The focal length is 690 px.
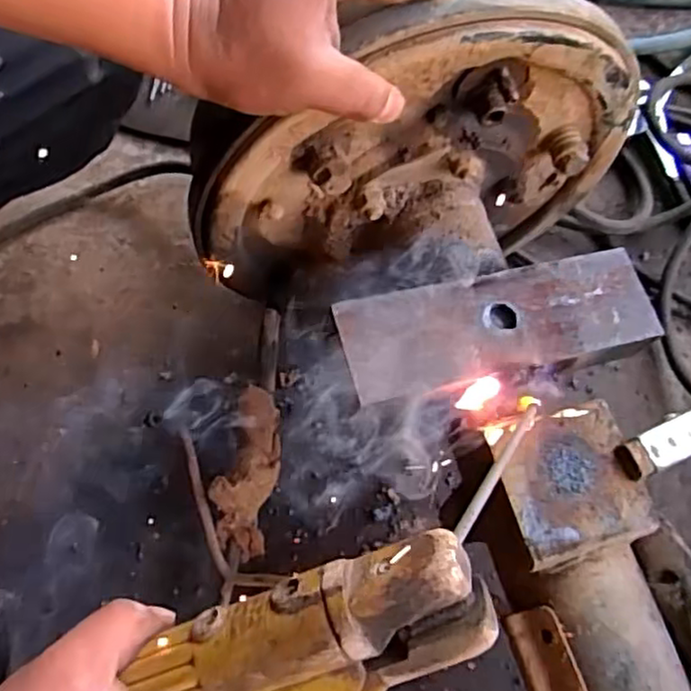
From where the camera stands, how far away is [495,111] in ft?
1.264

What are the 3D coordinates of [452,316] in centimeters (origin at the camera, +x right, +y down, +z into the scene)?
(6.3, -1.7, 40.3)

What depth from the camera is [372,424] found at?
22.82 inches

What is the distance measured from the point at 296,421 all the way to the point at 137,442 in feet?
0.441

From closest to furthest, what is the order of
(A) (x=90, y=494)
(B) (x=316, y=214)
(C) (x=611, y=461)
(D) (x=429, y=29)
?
1. (D) (x=429, y=29)
2. (C) (x=611, y=461)
3. (B) (x=316, y=214)
4. (A) (x=90, y=494)

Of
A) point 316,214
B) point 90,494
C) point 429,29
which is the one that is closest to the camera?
point 429,29

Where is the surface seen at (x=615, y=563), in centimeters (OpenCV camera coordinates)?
(14.3, 11.6, 36.4)

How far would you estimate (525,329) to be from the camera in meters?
0.406

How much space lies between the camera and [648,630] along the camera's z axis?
1.160ft

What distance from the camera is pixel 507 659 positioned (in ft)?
1.711

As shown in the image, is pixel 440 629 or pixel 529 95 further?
pixel 529 95

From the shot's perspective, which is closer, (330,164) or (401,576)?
(401,576)

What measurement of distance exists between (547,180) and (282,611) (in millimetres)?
372

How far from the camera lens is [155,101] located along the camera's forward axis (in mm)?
708

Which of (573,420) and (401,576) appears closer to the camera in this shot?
(401,576)

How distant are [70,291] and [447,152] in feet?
1.265

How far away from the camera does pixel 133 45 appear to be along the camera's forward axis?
33.0 cm

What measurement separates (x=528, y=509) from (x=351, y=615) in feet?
0.440

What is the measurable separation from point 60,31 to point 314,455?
36.3 cm

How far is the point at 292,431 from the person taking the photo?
1.913ft

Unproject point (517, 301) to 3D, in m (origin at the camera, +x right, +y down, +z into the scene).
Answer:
(0.103, -0.026, 0.412)

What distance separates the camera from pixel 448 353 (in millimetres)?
391

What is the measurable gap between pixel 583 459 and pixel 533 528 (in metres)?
0.051
